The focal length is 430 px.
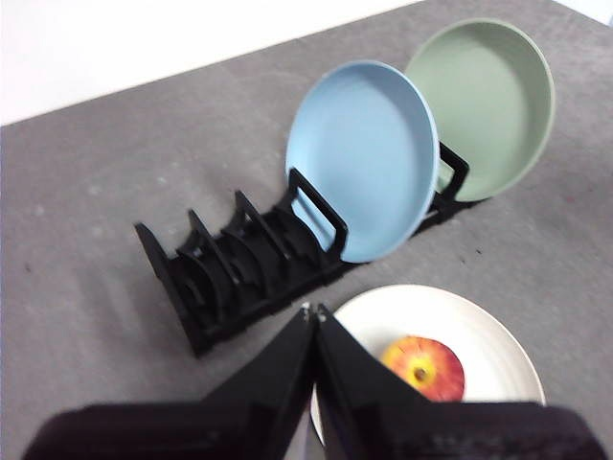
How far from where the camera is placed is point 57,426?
54 mm

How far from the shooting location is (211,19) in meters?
0.706

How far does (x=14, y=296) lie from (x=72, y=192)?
15.2 cm

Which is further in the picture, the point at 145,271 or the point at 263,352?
the point at 145,271

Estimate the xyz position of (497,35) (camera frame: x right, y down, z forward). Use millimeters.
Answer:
(198, -210, 472)

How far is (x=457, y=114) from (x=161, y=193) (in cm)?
37.7

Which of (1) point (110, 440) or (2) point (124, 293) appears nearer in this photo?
(1) point (110, 440)

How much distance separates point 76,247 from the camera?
1.629 ft

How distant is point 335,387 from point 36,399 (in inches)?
16.17

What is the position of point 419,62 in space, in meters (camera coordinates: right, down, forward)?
(0.127, -0.204, 0.529)

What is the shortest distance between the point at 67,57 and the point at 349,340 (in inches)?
27.01

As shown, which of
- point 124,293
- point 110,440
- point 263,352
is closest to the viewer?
point 110,440

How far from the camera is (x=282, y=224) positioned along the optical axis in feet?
1.639

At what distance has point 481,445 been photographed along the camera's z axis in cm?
5.2

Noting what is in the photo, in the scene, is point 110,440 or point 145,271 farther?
point 145,271

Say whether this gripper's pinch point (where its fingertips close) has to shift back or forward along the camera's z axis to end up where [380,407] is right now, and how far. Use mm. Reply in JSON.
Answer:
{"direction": "back", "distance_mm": 75}

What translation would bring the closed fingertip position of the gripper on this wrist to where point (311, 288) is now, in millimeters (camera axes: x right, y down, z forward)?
(-2, 35, 328)

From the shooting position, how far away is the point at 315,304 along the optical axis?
456 millimetres

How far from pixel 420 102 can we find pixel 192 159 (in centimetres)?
33.5

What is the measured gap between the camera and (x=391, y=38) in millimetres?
820

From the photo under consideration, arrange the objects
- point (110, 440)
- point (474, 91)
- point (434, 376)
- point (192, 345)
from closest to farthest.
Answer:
point (110, 440) < point (434, 376) < point (192, 345) < point (474, 91)

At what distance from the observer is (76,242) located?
50.2cm

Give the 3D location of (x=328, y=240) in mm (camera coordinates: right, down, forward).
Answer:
(16, 10, 483)

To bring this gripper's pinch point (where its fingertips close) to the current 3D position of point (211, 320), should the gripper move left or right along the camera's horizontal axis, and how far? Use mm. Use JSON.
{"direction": "left", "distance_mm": 99}

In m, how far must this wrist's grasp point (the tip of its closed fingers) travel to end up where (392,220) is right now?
0.314

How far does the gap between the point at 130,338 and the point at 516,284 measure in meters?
0.407

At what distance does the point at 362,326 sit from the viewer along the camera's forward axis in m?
0.427
